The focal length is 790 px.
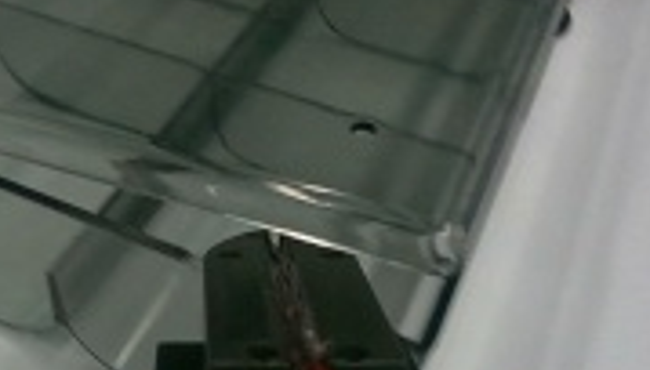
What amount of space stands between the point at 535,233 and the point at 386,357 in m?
0.114

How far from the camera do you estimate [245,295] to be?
3.50 inches

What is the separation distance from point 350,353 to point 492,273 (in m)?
0.100

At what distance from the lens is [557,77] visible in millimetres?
226

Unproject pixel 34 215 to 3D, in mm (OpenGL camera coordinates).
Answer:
(-45, -5, -117)

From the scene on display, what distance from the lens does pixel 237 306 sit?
8.6 cm

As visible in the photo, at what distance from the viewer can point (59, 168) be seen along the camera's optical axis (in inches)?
4.48

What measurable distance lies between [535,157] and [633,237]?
0.097 ft

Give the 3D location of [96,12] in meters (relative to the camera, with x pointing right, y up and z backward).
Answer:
(-0.064, 0.048, -0.218)

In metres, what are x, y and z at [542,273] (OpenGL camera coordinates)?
(0.046, -0.019, -0.176)

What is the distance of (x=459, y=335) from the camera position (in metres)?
0.162

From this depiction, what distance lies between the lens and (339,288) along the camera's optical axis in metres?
0.092

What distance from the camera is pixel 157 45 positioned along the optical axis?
0.213 metres

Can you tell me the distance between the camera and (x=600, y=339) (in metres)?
0.166

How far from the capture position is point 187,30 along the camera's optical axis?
0.220 meters
